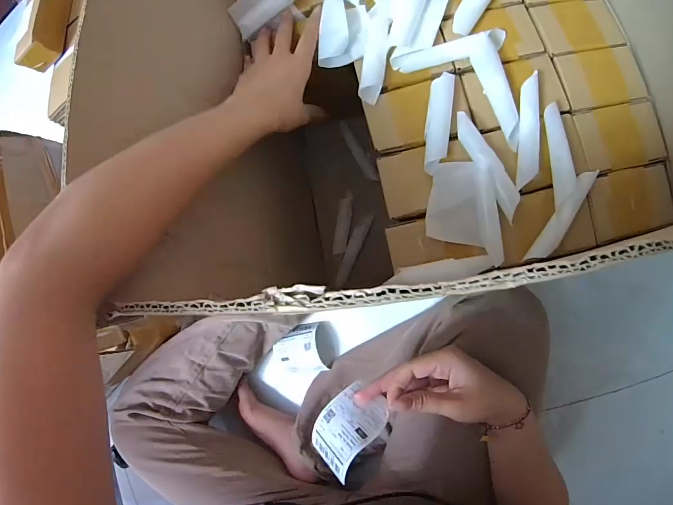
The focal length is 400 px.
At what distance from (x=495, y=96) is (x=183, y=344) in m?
0.534

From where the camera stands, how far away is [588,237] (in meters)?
0.315

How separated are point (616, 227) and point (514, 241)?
0.112 metres

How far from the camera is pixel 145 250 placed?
220 millimetres

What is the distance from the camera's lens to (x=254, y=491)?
1.640ft

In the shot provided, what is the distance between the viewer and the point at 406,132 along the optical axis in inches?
14.62

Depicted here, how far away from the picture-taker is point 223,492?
1.617 ft

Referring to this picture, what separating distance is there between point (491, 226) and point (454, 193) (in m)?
0.045

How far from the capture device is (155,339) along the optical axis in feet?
1.801

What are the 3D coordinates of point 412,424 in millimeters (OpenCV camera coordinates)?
(94, 209, 445)

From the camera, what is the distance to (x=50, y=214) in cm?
17.1

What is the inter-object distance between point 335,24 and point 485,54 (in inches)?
6.20

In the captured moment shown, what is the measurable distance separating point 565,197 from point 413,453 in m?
0.339

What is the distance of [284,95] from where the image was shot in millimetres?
336

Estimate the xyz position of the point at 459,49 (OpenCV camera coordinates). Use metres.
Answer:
(0.122, -0.194, 0.334)

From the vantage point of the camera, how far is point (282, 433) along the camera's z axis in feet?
1.886

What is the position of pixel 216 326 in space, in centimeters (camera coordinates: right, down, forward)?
(-17.9, 11.2, 57.3)

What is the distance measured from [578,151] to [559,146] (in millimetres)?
42
